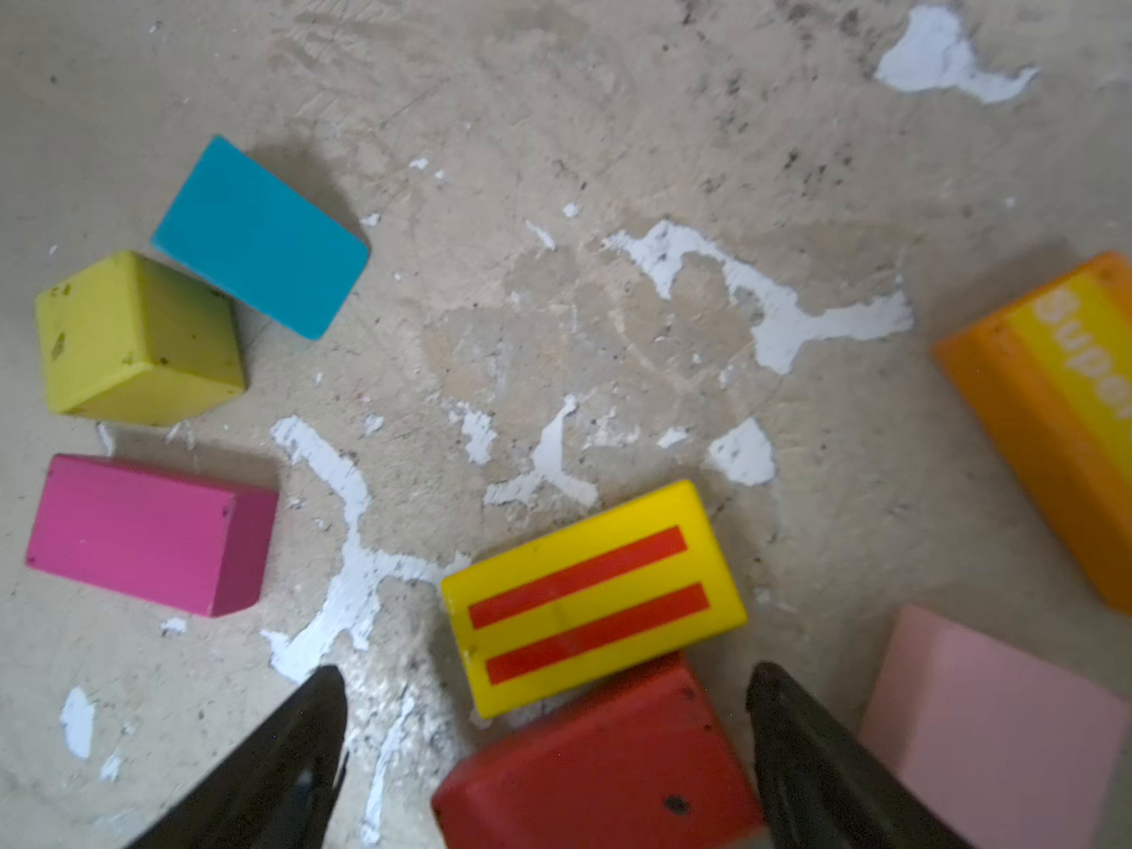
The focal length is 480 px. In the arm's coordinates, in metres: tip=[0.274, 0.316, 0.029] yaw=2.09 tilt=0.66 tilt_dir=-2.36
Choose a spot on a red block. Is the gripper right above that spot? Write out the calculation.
Red block: at (622, 770)
Going straight down, the gripper lands at: (542, 686)
Gap right in the picture ~ 0.016 m
Gap up in the picture ~ -0.011 m
Picture right, in the arm's axes = (cos(yaw), sin(yaw)) = (cos(2.09), sin(2.09)) = (-0.496, 0.868)
Picture up, in the arm's axes = (-sin(yaw), cos(yaw)) = (-0.868, -0.496)
Move = gap right * picture right + gap up * picture up = 0.016 * (-0.496, 0.868) + (-0.011) * (-0.868, -0.496) = (0.002, 0.019) m
New position = tip + move = (0.274, 0.316) + (0.002, 0.019) = (0.276, 0.335) m
Distance to move = sqrt(0.002**2 + 0.019**2) = 0.019 m
Lined up (within 0.02 m)? 0.019 < 0.02, so yes
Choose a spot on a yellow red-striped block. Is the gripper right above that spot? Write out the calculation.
Yellow red-striped block: at (608, 593)
Going straight down, the gripper lands at: (542, 686)
Gap right in the picture ~ 0.014 m
Gap up in the picture ~ 0.018 m
Picture right, in the arm's axes = (cos(yaw), sin(yaw)) = (cos(2.09), sin(2.09)) = (-0.496, 0.868)
Picture up, in the arm's axes = (-sin(yaw), cos(yaw)) = (-0.868, -0.496)
Move = gap right * picture right + gap up * picture up = 0.014 * (-0.496, 0.868) + 0.018 * (-0.868, -0.496) = (-0.023, 0.003) m
New position = tip + move = (0.274, 0.316) + (-0.023, 0.003) = (0.251, 0.319) m
Distance to move = sqrt((-0.023)**2 + 0.003**2) = 0.023 m
Lined up (within 0.02 m)? 0.023 >= 0.02, so no
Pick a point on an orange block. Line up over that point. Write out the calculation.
Orange block: at (1089, 384)
Going straight down, the gripper lands at: (542, 686)
Gap right in the picture ~ 0.100 m
Gap up in the picture ~ 0.054 m
Picture right, in the arm's axes = (cos(yaw), sin(yaw)) = (cos(2.09), sin(2.09)) = (-0.496, 0.868)
Picture up, in the arm's axes = (-sin(yaw), cos(yaw)) = (-0.868, -0.496)
Move = gap right * picture right + gap up * picture up = 0.100 * (-0.496, 0.868) + 0.054 * (-0.868, -0.496) = (-0.096, 0.060) m
New position = tip + move = (0.274, 0.316) + (-0.096, 0.060) = (0.178, 0.376) m
Distance to move = sqrt((-0.096)**2 + 0.060**2) = 0.113 m
Already lined up (within 0.02 m)? 0.113 >= 0.02, so no
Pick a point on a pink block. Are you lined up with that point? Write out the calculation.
Pink block: at (156, 535)
Going straight down, the gripper lands at: (542, 686)
Gap right in the picture ~ -0.097 m
Gap up in the picture ~ 0.028 m
Picture right, in the arm's axes = (cos(yaw), sin(yaw)) = (cos(2.09), sin(2.09)) = (-0.496, 0.868)
Picture up, in the arm's axes = (-sin(yaw), cos(yaw)) = (-0.868, -0.496)
Move = gap right * picture right + gap up * picture up = -0.097 * (-0.496, 0.868) + 0.028 * (-0.868, -0.496) = (0.024, -0.098) m
New position = tip + move = (0.274, 0.316) + (0.024, -0.098) = (0.298, 0.218) m
Distance to move = sqrt(0.024**2 + (-0.098)**2) = 0.101 m
Lined up (within 0.02 m)? 0.101 >= 0.02, so no
